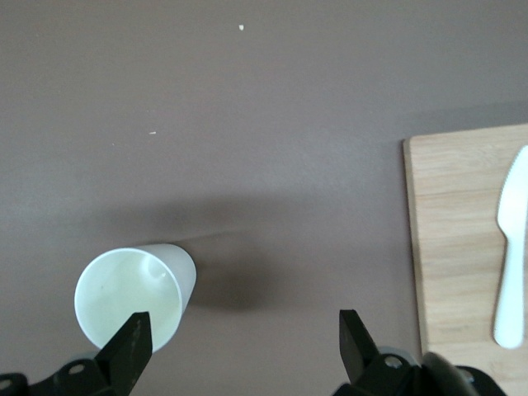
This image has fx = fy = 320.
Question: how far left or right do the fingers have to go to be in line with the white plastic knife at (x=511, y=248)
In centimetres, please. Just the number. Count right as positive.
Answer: 22.3

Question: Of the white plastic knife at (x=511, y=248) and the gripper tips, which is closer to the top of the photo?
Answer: the white plastic knife at (x=511, y=248)

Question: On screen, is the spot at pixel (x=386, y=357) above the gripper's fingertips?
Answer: no

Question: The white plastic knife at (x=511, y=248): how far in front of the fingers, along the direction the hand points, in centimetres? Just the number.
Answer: 10.7

